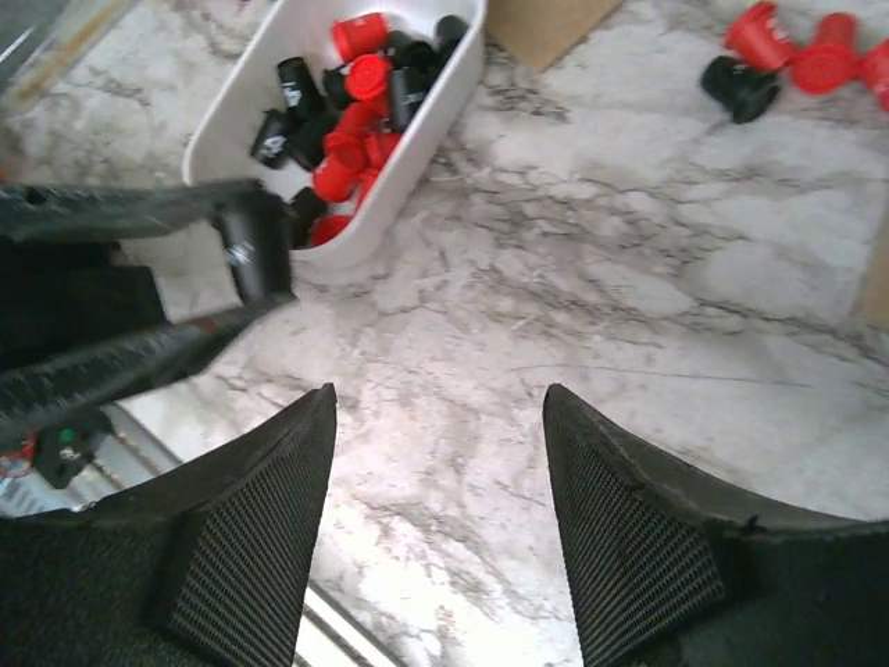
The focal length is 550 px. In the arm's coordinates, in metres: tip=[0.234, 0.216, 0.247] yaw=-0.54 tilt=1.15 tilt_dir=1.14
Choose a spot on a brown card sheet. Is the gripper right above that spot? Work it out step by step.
Brown card sheet: at (538, 31)
Spot straight below the gripper: (525, 450)
Offset right in the picture ≈ 0.027 m
Offset up in the picture ≈ 0.316 m
Picture right, in the arm's axes = (cos(yaw), sin(yaw)) = (cos(-0.54), sin(-0.54)) = (0.858, -0.514)
Picture up, in the arm's axes = (-sin(yaw), cos(yaw)) = (0.514, 0.858)
Move = offset right × picture right + offset up × picture up = 0.027 × (0.858, -0.514) + 0.316 × (0.514, 0.858) = (0.186, 0.257) m
Target = tip + move = (0.234, 0.216) + (0.186, 0.257) = (0.420, 0.473) m
Length of the move = √(0.186² + 0.257²) = 0.317 m
Lined up (within 0.02 m)? 0.317 ≥ 0.02, so no
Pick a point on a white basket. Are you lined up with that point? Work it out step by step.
White basket: at (295, 28)
Spot straight below the gripper: (525, 450)
Offset right in the picture ≈ -0.160 m
Offset up in the picture ≈ 0.327 m
Picture right, in the arm's axes = (cos(yaw), sin(yaw)) = (cos(-0.54), sin(-0.54)) = (0.858, -0.514)
Picture up, in the arm's axes = (-sin(yaw), cos(yaw)) = (0.514, 0.858)
Move = offset right × picture right + offset up × picture up = -0.160 × (0.858, -0.514) + 0.327 × (0.514, 0.858) = (0.031, 0.363) m
Target = tip + move = (0.234, 0.216) + (0.031, 0.363) = (0.265, 0.579) m
Length of the move = √(0.031² + 0.363²) = 0.364 m
Lined up (within 0.02 m)? 0.364 ≥ 0.02, so no
